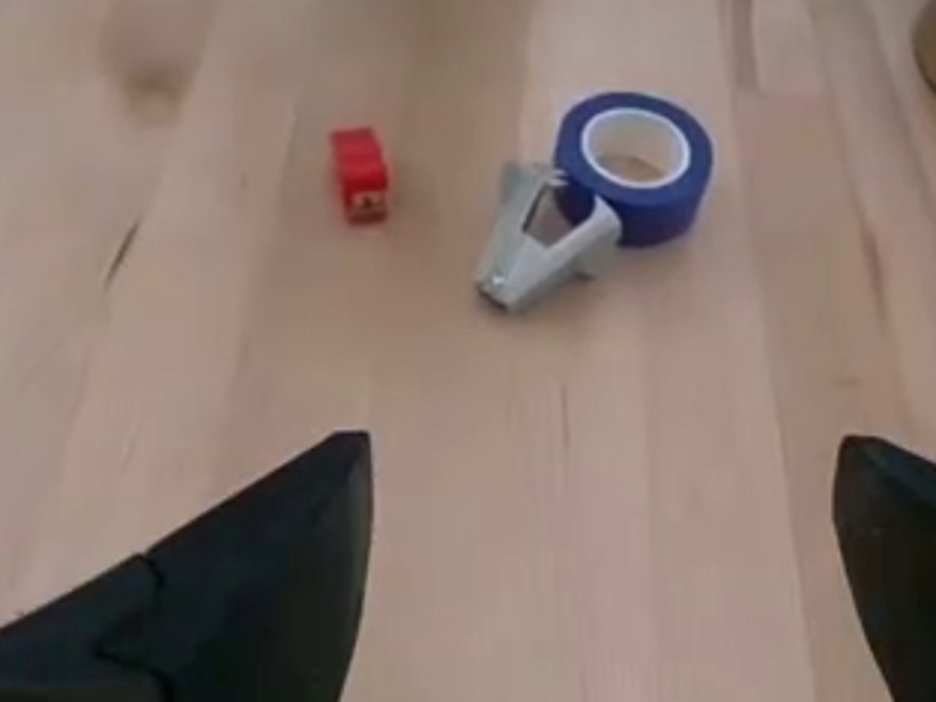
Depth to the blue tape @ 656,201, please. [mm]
Close to 360 millimeters.
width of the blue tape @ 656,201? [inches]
2.3 inches or so.
